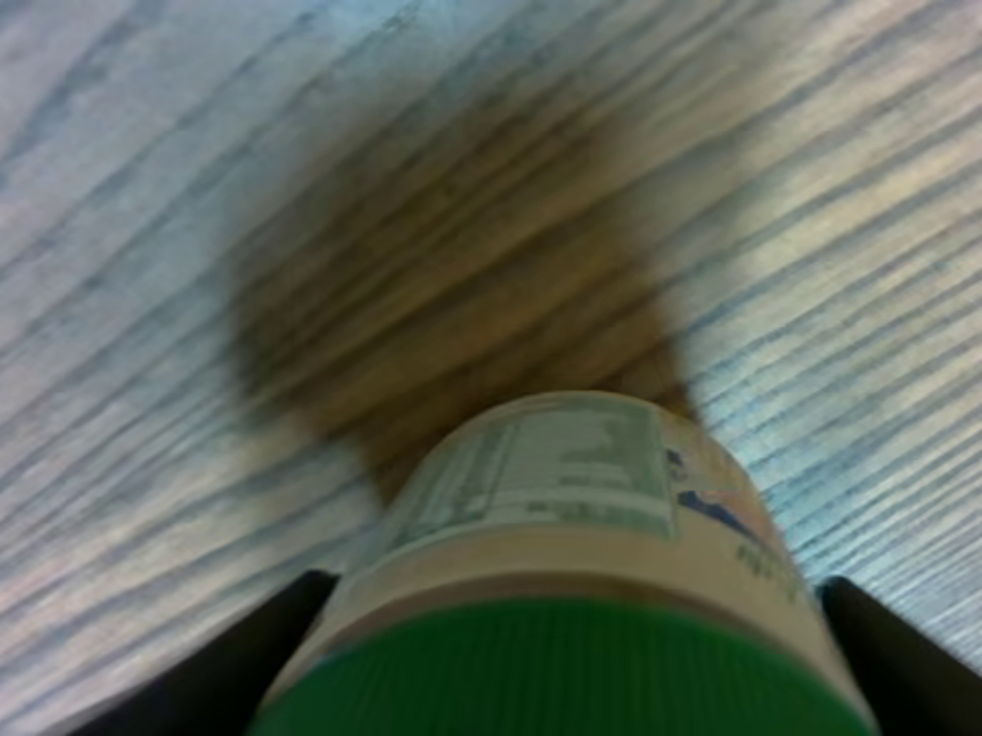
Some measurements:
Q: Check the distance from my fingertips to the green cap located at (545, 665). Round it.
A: 4 centimetres
